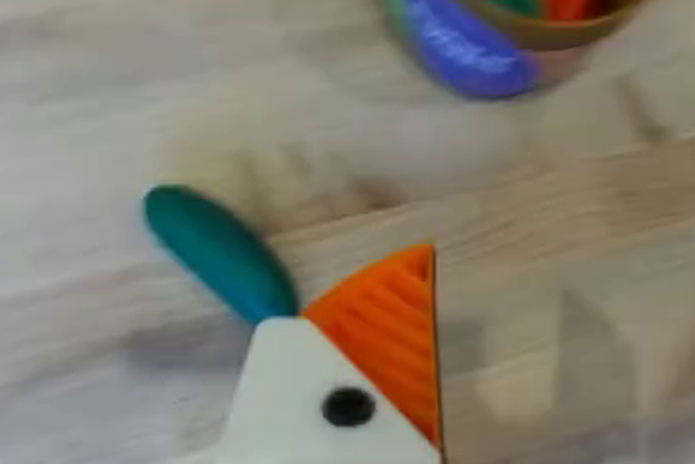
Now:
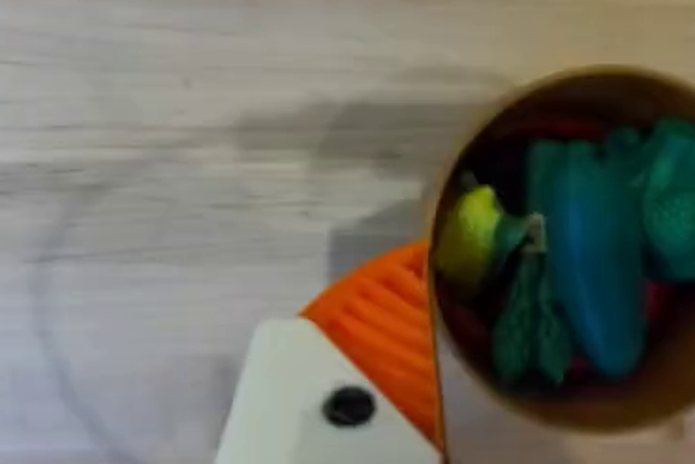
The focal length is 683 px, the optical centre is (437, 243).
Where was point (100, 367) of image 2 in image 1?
[123, 185]
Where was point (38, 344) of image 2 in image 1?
[56, 176]
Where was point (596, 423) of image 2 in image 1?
[593, 32]
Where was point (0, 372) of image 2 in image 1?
[23, 211]
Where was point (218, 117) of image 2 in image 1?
out of view
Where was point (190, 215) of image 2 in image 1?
[177, 32]
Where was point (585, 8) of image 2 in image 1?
out of view
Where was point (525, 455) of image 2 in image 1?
[539, 183]
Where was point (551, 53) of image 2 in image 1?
out of view
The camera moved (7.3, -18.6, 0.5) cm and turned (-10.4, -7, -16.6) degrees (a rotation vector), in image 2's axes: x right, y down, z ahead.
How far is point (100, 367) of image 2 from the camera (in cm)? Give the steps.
Same point in image 1: (123, 185)
Lens distortion: small
With the camera's turn undone = (123, 185) rotated by (10.4, 7, 16.6) degrees = (254, -13)
Disparity in y = -13 - 367 = -380 px
Pixels from centre = -13 - 243 = -256 px
Depth = (focal length * move down - pixels from centre * move ahead) / disparity = (683 * (-18.6) - (-256) * 0.5) / (-380) = (-12703.8 - (-128)) / (-380) = -12575.8 / (-380) = 33.1 cm
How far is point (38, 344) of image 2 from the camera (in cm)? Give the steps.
Same point in image 1: (56, 176)
Lens distortion: small
With the camera's turn undone = (56, 176) rotated by (10.4, 7, 16.6) degrees = (195, -39)
Disparity in y = -39 - 344 = -383 px
Pixels from centre = -39 - 243 = -282 px
Depth = (focal length * move down - pixels from centre * move ahead) / disparity = (683 * (-18.6) - (-282) * 0.5) / (-383) = (-12703.8 - (-141)) / (-383) = -12562.8 / (-383) = 32.8 cm
